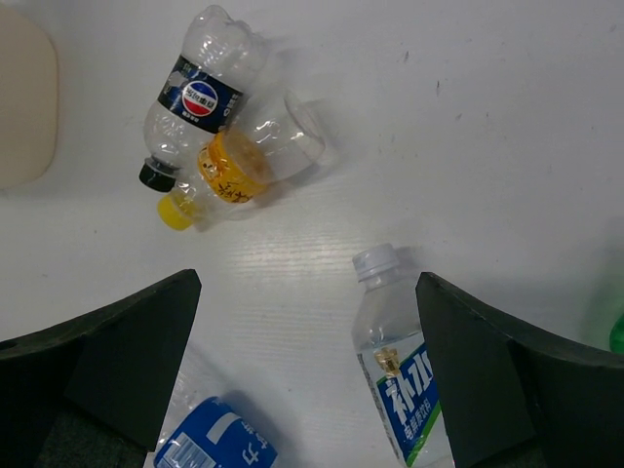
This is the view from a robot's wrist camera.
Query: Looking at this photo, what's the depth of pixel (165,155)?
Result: The depth is 31.9 cm.
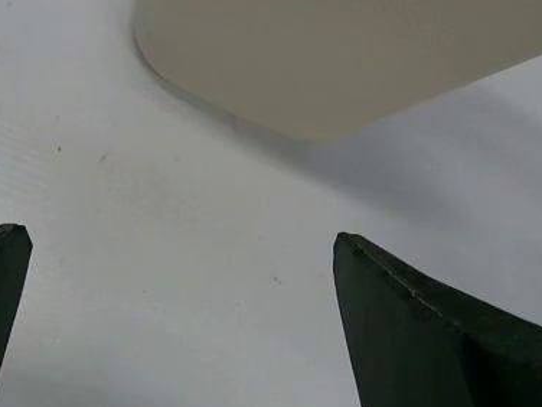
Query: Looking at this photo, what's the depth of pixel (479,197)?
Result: The depth is 50.4 cm.
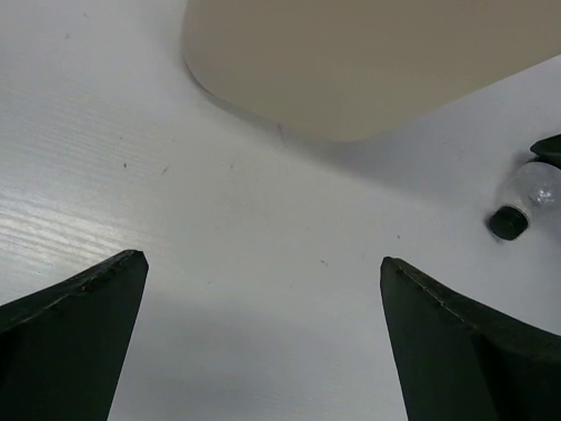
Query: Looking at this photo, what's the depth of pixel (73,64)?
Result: The depth is 30.2 cm.
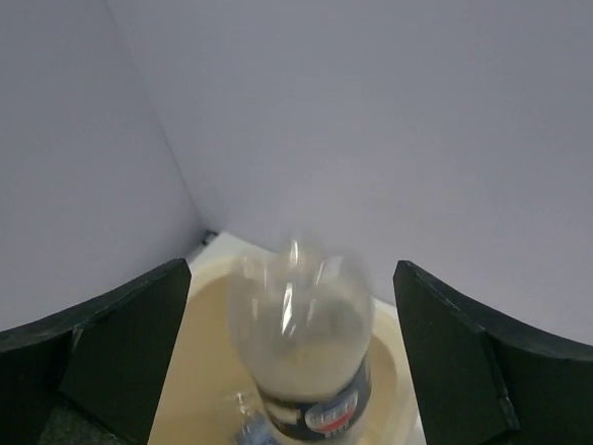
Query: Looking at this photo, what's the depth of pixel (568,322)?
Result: The depth is 40.6 cm.
